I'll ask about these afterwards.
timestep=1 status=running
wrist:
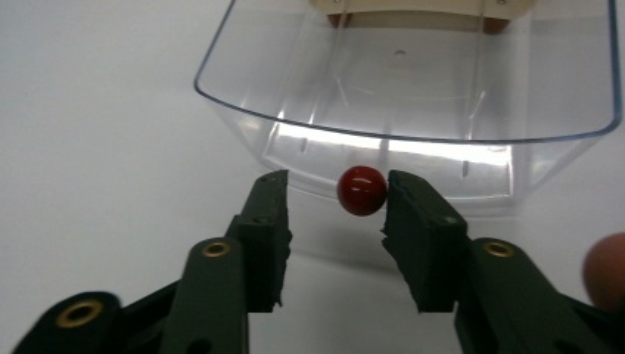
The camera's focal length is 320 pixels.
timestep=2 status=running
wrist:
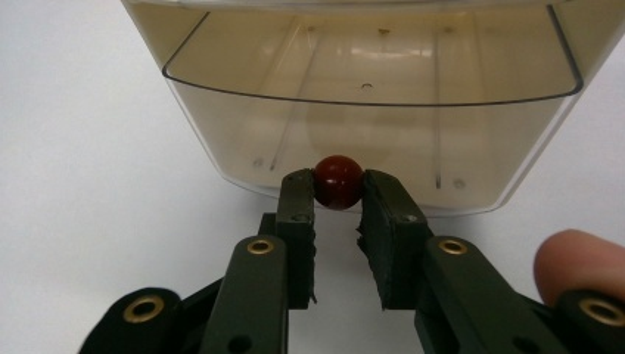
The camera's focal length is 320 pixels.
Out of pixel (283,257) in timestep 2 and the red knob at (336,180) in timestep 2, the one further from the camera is the red knob at (336,180) in timestep 2.
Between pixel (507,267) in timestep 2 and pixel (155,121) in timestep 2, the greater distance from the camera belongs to pixel (155,121) in timestep 2.
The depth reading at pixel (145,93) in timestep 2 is 9.5 in.
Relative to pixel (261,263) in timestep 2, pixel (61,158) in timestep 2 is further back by 5.8 in.
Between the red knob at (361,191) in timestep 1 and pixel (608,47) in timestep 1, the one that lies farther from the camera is pixel (608,47) in timestep 1.
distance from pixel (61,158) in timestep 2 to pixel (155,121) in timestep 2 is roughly 2.6 in
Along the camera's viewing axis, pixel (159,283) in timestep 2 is 6.0 in out.
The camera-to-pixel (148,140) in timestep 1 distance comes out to 7.7 in.
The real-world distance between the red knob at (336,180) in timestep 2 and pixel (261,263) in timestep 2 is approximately 1.6 in.
